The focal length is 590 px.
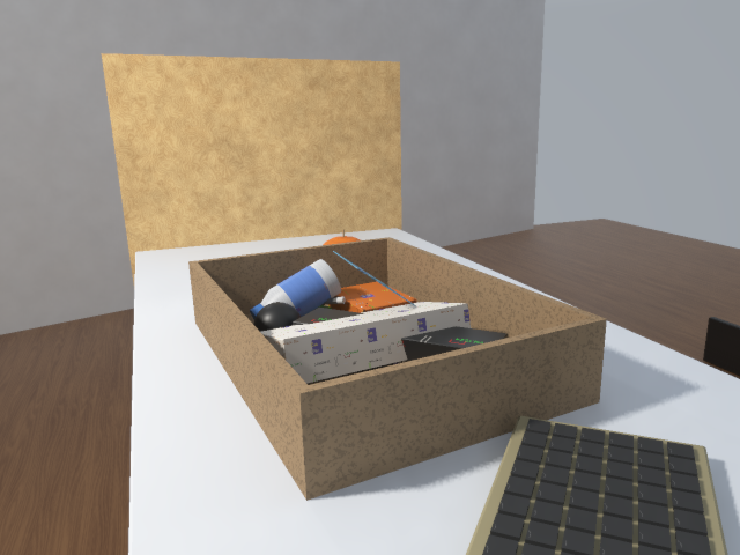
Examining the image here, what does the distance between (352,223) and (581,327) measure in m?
0.80

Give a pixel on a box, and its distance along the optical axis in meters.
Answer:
(361, 338), 0.506 meters

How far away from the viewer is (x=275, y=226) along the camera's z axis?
3.815ft

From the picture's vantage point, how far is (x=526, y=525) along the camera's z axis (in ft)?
1.07

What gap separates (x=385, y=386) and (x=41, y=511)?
6.229 ft

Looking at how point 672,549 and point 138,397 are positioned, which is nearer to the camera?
point 672,549

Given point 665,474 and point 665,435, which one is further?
point 665,435

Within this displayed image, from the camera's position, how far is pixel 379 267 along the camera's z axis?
79.1 cm

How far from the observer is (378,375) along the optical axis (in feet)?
1.25

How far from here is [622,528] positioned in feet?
1.03

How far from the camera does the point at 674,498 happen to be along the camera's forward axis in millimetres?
336

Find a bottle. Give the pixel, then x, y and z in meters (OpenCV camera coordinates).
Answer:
(304, 289), at (-0.072, 0.014, 0.656)

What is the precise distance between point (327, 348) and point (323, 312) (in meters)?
0.10

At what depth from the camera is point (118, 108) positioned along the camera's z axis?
1022 mm

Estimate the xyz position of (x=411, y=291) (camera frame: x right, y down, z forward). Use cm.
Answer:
(5.2, 1.9, 74.5)

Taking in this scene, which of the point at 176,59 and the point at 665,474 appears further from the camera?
the point at 176,59

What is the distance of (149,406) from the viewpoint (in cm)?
51.1

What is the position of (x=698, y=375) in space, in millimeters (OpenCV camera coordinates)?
(306, 91, 528)

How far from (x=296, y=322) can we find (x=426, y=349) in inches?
5.30
